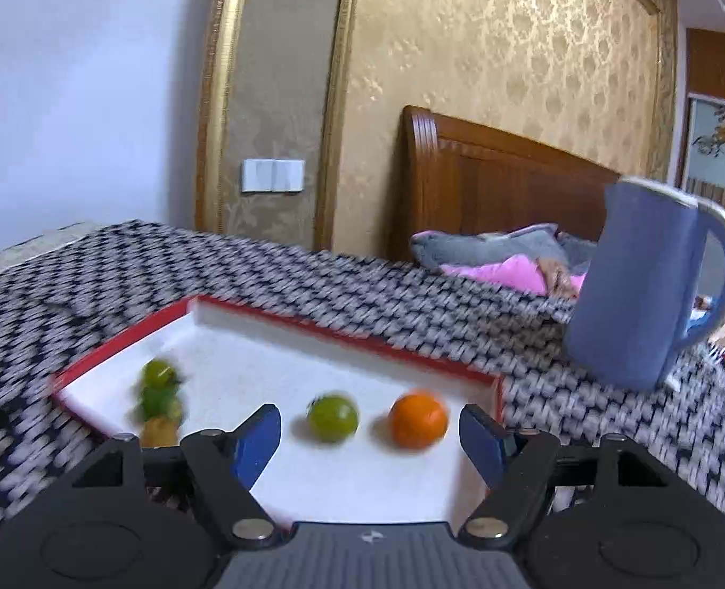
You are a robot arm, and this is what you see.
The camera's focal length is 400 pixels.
estimated depth of pixel (114, 137) (centimetres): 86
Euclidean pixel (114, 137)–pixel (387, 185) (centimetres): 85
viewer distance to pixel (387, 185) (centimetres): 127
depth of pixel (129, 446) (centimetres): 8
pixel (265, 7) distance to camera (centimetres): 86
